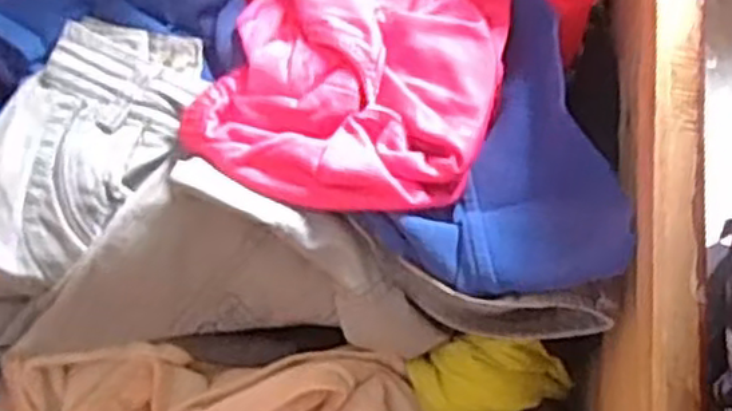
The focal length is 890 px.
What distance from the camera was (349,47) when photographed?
1.471ft

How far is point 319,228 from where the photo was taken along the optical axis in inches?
17.03

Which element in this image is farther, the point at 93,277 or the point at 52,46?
the point at 52,46

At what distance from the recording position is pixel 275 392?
46.7cm

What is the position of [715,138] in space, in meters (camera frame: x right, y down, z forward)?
(0.609, -0.117, 1.522)

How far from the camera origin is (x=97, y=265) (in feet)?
1.503

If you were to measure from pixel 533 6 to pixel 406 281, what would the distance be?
0.157 metres

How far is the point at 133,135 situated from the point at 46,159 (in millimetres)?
46

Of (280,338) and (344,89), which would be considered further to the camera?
(280,338)

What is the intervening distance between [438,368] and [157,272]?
0.156m

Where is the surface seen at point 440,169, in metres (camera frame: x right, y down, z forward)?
(0.036, -0.017, 0.421)

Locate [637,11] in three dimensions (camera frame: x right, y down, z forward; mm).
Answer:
(139, -99, 452)

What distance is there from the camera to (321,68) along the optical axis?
1.476 ft

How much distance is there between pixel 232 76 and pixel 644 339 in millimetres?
257

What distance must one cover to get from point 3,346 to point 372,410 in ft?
0.652

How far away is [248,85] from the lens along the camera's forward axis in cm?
45.6

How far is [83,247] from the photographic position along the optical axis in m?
0.463

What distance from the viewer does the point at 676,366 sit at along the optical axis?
32.0 cm

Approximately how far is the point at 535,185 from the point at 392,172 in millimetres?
68

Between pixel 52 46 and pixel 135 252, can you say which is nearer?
pixel 135 252

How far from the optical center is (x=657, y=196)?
338mm
